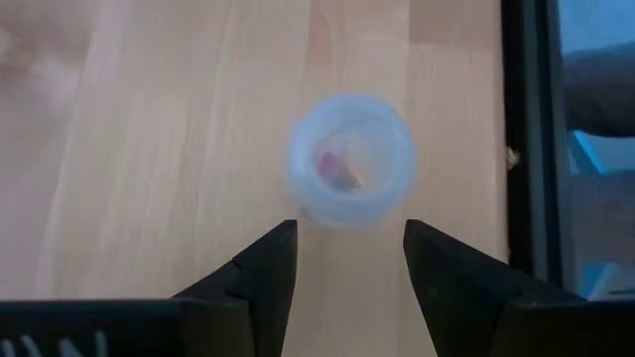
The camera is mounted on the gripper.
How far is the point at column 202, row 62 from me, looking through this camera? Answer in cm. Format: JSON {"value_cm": 14.2}
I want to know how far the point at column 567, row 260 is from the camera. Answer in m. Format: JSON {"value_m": 0.138}
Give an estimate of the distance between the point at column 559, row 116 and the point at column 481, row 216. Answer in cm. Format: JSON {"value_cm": 6.4}
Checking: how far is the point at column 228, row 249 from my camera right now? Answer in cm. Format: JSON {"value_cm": 12.9}
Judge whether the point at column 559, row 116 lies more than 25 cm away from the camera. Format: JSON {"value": false}
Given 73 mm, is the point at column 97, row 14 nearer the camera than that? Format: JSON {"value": false}
